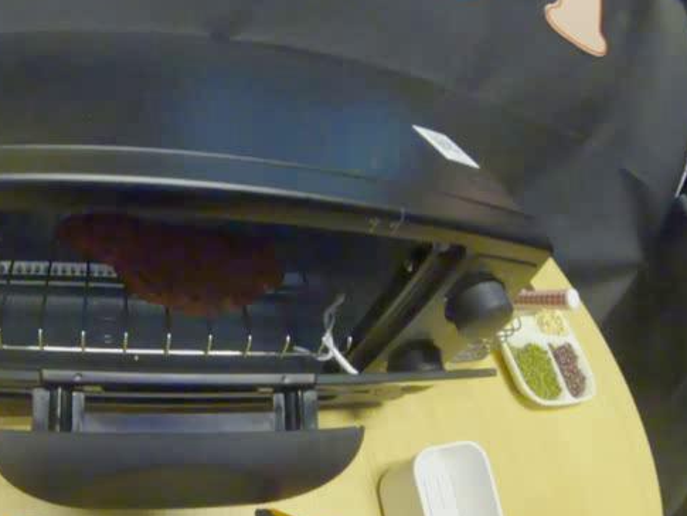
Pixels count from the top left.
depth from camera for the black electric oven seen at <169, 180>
13.4 centimeters
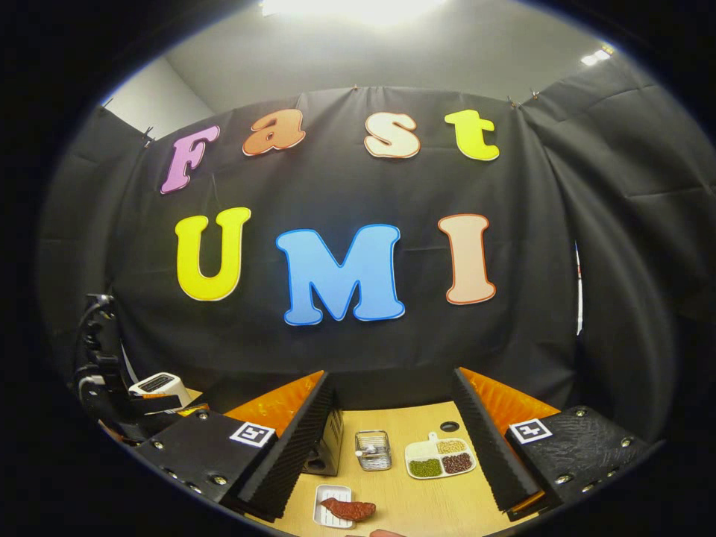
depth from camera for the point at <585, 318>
43.6 centimeters
